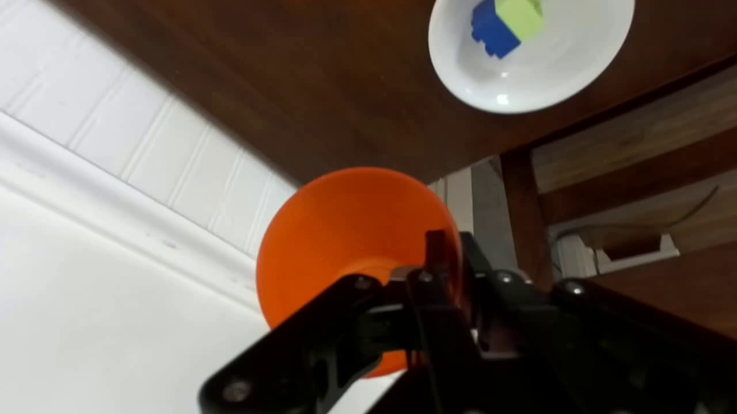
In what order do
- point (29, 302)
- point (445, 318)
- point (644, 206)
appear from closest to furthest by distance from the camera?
point (445, 318)
point (29, 302)
point (644, 206)

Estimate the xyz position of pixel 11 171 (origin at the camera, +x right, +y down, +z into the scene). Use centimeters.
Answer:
(-27.6, -2.9, 32.5)

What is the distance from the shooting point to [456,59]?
1.080 feet

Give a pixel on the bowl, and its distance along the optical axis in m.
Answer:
(581, 57), 0.315 m

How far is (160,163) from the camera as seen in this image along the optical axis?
16.32 inches

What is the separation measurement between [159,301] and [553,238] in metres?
0.383

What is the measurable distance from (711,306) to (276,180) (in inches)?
17.37

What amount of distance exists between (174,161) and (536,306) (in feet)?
1.334

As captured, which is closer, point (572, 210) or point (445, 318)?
point (445, 318)

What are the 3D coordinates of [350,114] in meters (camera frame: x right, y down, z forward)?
(-0.020, -0.094, 0.419)

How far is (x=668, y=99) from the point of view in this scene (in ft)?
1.350

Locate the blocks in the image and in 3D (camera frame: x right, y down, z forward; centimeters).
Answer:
[507, 26], at (9.9, -13.2, 30.5)

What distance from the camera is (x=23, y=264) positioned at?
0.314 m

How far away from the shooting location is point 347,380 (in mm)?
112

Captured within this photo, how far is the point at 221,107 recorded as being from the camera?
43.3 cm

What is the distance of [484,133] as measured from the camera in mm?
417

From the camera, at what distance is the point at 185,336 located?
38.4cm

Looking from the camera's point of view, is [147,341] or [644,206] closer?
[147,341]

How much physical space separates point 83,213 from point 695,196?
1.753 feet
